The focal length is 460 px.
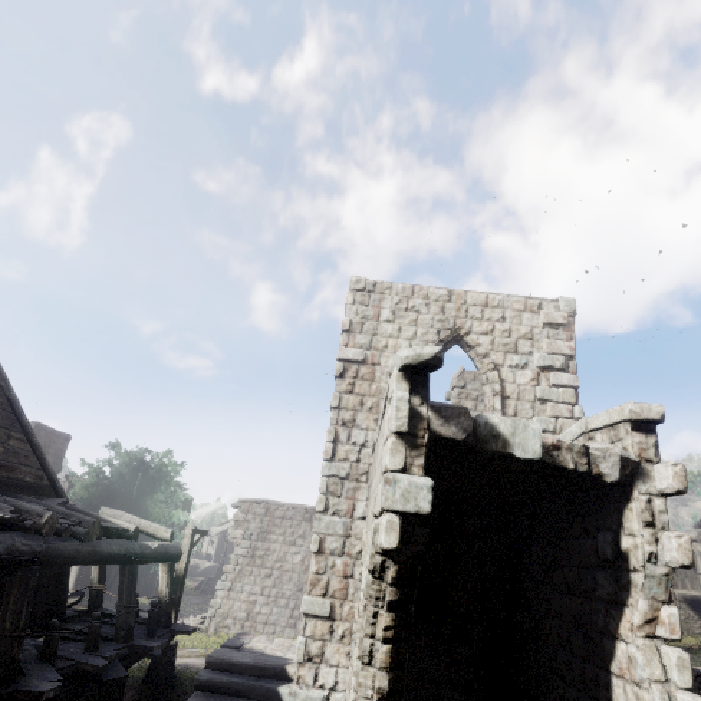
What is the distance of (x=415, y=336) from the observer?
39.2 ft

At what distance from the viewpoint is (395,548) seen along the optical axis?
14.3 ft

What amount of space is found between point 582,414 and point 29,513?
11865 millimetres

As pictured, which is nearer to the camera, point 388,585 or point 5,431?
point 388,585

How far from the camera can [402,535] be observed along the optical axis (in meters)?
4.70

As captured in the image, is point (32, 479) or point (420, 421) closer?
point (420, 421)

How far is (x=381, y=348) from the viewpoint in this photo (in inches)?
465

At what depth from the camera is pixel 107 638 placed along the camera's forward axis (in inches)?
428

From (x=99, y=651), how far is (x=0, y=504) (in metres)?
4.37

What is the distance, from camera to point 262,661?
10.8 meters

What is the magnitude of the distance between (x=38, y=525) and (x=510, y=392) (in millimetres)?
10317

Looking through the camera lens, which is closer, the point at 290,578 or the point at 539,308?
the point at 539,308

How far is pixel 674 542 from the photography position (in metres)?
5.33

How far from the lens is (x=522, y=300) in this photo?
40.6ft

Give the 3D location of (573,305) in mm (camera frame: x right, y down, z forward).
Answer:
(5936, -1150, 12314)

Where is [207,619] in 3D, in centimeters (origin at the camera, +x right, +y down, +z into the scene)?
(-695, 1324, 2166)

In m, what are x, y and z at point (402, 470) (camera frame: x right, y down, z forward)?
(0.57, 1.30, 4.86)

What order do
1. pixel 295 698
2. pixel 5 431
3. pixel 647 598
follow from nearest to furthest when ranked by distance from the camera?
1. pixel 647 598
2. pixel 295 698
3. pixel 5 431

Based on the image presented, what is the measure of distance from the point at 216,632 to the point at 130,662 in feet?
41.0

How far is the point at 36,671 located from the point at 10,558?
2293mm

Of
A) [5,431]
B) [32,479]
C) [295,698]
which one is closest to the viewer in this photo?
[295,698]

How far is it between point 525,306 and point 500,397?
2.73 meters

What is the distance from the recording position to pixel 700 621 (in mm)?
22216
